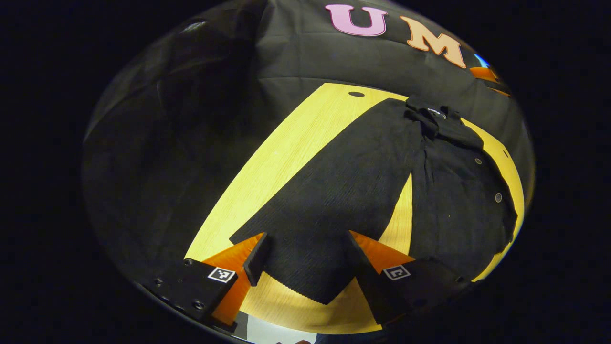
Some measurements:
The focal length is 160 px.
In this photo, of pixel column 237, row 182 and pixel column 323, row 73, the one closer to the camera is pixel column 237, row 182.
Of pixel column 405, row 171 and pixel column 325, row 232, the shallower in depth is pixel column 325, row 232.
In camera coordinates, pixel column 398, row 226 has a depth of 13.0 centimetres.
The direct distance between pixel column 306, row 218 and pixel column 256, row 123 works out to 74.8 centimetres.
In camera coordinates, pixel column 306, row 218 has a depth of 14.4 centimetres.
